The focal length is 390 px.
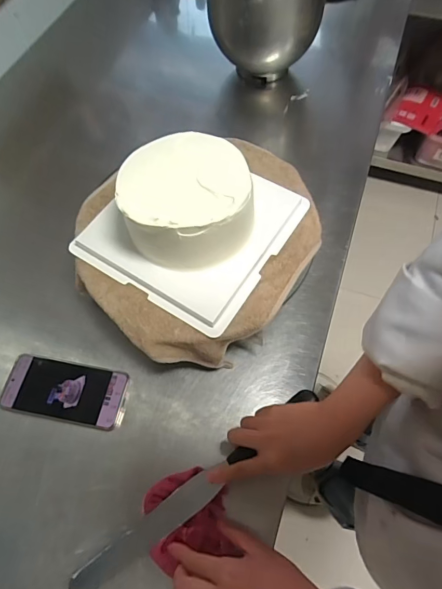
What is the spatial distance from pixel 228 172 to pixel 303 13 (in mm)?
421

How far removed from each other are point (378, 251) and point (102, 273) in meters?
1.229

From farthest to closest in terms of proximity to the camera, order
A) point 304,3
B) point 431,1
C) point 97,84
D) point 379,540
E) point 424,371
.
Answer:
point 97,84
point 431,1
point 304,3
point 379,540
point 424,371

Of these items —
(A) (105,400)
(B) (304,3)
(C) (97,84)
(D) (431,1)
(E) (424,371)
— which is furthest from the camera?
(C) (97,84)

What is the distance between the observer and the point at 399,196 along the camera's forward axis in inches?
62.41

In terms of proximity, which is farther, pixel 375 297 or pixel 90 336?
pixel 375 297

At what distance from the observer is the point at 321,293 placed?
1.917 feet

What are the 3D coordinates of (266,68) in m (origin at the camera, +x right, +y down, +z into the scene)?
(0.089, -0.440, 0.750)

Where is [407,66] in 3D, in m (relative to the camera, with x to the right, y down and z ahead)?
(0.728, -0.887, 1.486)

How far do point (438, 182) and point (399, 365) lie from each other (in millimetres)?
1464

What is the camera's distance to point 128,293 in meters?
0.484

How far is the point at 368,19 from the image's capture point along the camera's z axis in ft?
3.258

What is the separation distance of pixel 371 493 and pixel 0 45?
3.394 ft

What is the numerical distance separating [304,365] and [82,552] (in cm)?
33.8

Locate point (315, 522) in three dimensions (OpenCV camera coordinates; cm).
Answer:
(26.9, 63.9, 110.7)

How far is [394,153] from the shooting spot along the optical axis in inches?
57.55

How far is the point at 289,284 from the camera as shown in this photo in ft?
1.575

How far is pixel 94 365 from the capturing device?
0.542 m

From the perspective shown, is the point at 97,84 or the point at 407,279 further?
the point at 97,84

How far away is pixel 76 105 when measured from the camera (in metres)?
1.281

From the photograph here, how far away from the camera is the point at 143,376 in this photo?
21.26 inches

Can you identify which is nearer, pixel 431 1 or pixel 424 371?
pixel 424 371

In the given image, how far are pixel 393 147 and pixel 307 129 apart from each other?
89.1 centimetres
